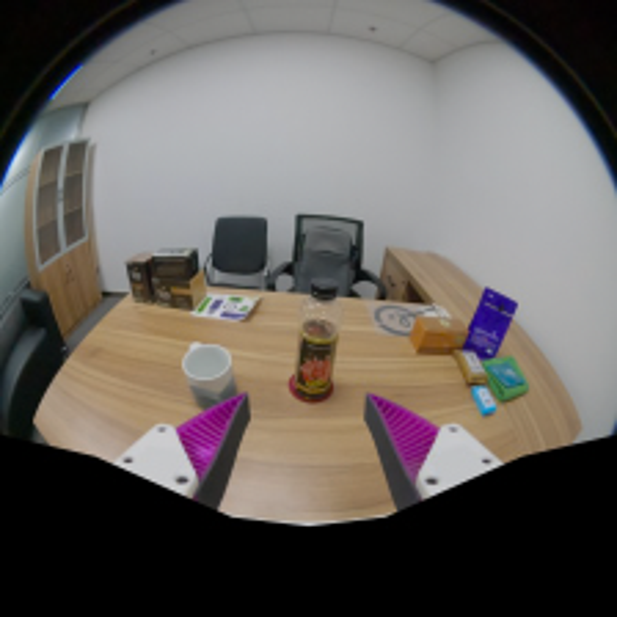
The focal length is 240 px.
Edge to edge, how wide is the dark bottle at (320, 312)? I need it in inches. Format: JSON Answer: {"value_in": 2.0}
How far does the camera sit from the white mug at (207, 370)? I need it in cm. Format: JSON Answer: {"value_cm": 42.8}
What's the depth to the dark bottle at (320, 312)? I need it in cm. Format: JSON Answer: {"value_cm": 35.8}
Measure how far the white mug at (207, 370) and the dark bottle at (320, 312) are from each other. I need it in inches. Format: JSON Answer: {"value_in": 10.0}
